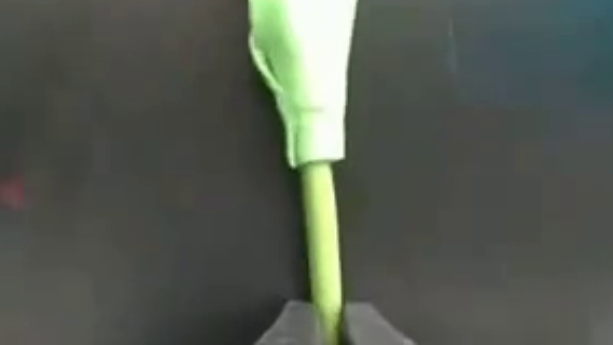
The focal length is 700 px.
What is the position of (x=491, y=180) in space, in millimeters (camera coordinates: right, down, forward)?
(29, 1, 112)

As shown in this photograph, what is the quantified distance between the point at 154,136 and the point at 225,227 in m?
0.017

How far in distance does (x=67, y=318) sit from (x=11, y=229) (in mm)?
15

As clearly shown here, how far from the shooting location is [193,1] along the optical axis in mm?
109

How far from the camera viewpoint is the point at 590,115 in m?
0.117

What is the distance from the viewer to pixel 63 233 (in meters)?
0.100

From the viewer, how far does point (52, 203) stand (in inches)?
3.97

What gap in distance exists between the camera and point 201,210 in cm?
10.4

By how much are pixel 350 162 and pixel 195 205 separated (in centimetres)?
2.5

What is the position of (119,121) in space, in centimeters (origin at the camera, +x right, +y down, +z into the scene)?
(-2.8, -0.8, 10.5)

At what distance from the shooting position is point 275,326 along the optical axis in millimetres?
95

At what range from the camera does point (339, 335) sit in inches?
3.79

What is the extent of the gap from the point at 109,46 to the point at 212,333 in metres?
0.046

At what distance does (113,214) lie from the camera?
102mm

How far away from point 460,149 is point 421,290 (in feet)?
0.075

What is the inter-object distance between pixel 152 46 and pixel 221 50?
1.1 centimetres

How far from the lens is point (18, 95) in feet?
0.335

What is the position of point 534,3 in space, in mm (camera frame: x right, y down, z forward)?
(37, -27, 118)
